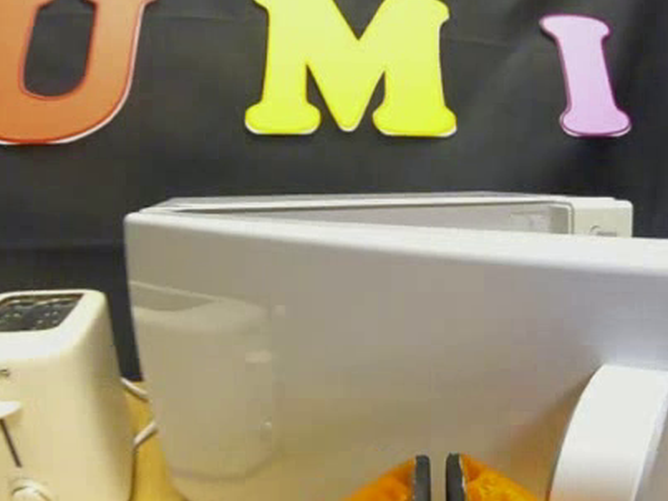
The range from the camera to the toaster at (30, 405) is 284 millimeters.
Measured from the camera, the microwave door at (425, 359) is 161 millimeters away.
The scene depth at the surface at (625, 171) is 901 millimeters.
Seen from the camera, of the surface at (479, 189) and the surface at (198, 284) the further one is the surface at (479, 189).
Measured from the camera, the closer of the surface at (91, 83) and the surface at (665, 155) is the surface at (91, 83).
Looking through the camera, the surface at (188, 193) is about 734 millimeters away.
The Euclidean distance from the toaster at (30, 405) to the surface at (625, 171) measures 1015 millimeters.
